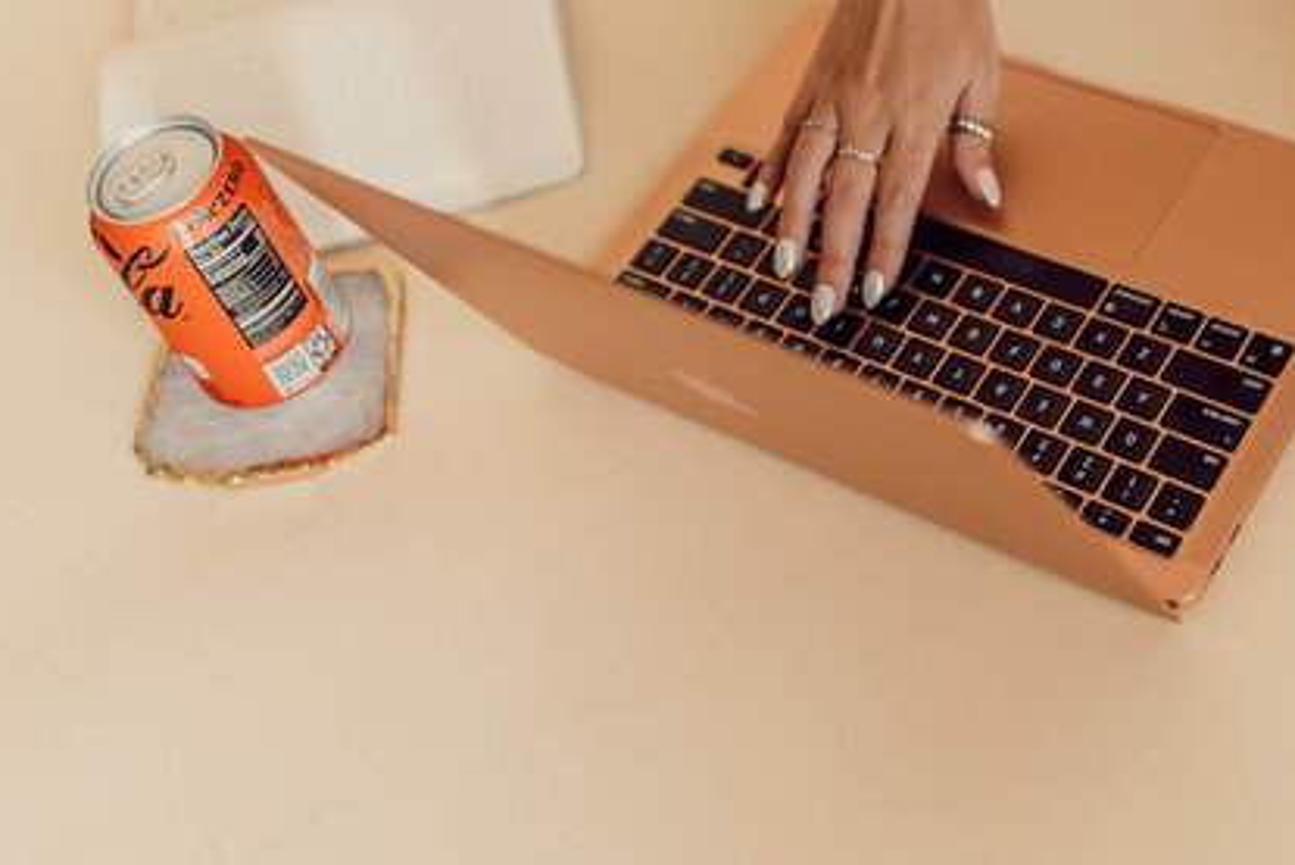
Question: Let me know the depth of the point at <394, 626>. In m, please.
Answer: approximately 1.223 m

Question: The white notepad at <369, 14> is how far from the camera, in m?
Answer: approximately 1.415 m

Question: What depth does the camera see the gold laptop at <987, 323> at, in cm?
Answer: approximately 123.9 cm

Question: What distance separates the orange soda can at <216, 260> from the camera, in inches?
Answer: approximately 47.6 in

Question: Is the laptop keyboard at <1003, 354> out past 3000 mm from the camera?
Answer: no

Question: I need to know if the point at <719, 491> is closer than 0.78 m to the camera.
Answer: no

